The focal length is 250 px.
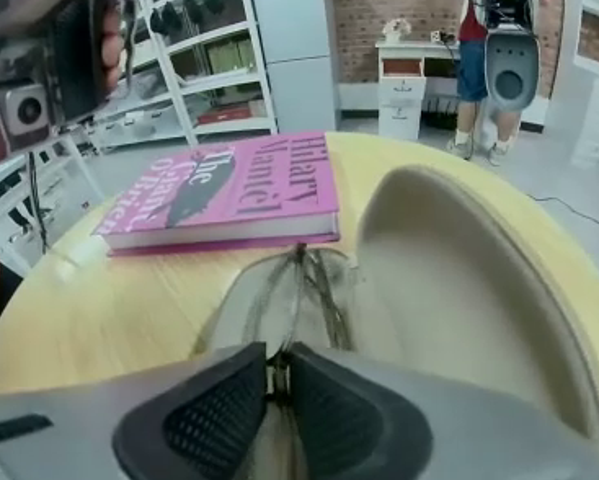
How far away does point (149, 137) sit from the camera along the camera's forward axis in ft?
8.713

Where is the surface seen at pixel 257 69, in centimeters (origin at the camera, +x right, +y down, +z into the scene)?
(-35.6, -151.9, 187.5)

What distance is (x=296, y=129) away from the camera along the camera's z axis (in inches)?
83.00

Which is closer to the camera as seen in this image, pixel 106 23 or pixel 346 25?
pixel 106 23

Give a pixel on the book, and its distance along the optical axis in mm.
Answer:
(227, 196), 214 mm

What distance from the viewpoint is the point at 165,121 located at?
2.450m

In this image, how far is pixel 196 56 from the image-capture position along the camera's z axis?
2130 millimetres

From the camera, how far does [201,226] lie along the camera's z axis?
0.192 metres

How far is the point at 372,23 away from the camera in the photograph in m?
1.730

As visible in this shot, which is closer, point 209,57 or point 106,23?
point 106,23

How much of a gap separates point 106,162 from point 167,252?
364.7 cm

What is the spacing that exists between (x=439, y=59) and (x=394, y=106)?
71.2 centimetres

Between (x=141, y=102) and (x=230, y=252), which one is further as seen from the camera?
(x=141, y=102)

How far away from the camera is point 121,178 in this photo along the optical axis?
214.4 cm

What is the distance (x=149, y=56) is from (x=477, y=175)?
290.7 cm

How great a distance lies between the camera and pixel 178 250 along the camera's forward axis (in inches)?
8.27

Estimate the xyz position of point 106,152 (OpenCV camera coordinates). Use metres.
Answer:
(-2.937, -1.317, 2.971)

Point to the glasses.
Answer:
(299, 288)

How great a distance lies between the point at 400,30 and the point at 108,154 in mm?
3924
